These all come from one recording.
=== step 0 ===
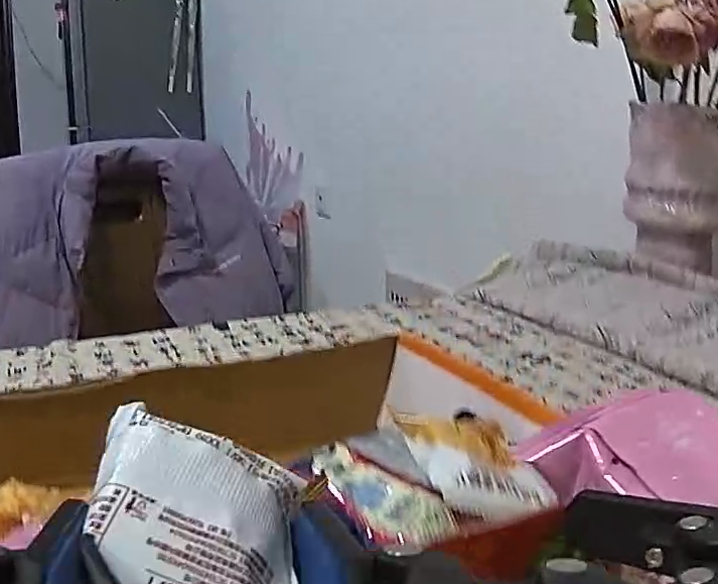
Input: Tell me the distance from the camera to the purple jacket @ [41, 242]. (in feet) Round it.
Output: Close to 4 feet.
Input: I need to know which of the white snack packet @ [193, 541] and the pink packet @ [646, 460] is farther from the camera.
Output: The pink packet is further away.
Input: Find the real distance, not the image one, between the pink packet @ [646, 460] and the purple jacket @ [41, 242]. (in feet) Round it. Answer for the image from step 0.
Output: 4 feet
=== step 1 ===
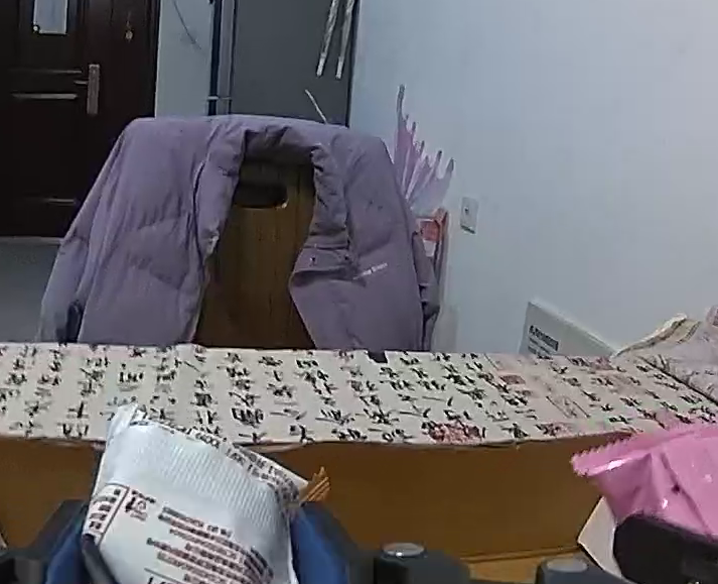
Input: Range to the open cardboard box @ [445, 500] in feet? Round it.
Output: It's about 1 foot away.
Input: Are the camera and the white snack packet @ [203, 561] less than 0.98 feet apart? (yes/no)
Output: yes
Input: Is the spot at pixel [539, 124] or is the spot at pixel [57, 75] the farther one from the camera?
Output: The spot at pixel [57, 75] is the more distant one.
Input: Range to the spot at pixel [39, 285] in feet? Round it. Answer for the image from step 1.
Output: I'd say 11 feet.
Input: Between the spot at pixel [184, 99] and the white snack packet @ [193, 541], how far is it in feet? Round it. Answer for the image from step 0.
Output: About 10 feet.
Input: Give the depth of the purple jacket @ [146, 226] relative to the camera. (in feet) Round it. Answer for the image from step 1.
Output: Around 4 feet.
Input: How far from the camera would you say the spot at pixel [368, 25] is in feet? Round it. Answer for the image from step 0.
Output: The depth is 6 feet.
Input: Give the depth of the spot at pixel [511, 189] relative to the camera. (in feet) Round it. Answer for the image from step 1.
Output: Its depth is about 6 feet.
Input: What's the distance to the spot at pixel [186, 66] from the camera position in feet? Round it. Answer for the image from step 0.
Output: Estimated at 10 feet.
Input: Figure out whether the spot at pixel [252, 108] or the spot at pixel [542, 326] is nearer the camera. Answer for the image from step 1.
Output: Closer: the spot at pixel [542, 326]
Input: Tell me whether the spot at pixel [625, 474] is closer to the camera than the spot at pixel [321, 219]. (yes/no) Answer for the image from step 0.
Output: yes
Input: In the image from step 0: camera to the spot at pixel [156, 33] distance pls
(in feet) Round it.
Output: Maybe 10 feet.
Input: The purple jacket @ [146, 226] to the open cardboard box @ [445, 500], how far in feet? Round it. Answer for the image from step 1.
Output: I get 3 feet.
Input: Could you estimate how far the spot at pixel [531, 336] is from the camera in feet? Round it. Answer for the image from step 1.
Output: Estimated at 5 feet.
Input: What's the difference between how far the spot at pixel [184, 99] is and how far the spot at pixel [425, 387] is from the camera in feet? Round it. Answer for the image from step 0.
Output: It's 9 feet farther away.
